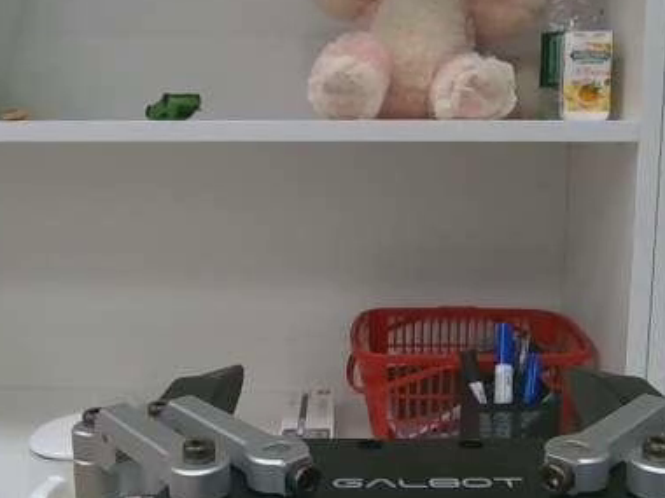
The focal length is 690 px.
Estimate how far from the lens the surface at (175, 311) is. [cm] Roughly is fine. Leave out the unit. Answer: 90
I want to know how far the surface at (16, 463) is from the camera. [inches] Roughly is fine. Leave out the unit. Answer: 29
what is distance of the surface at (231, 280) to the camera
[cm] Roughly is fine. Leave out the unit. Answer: 88
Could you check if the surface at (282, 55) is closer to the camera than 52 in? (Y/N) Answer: Y
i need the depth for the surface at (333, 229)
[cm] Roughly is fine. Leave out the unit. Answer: 86
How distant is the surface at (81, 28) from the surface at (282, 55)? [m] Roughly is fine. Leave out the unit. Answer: 0.25
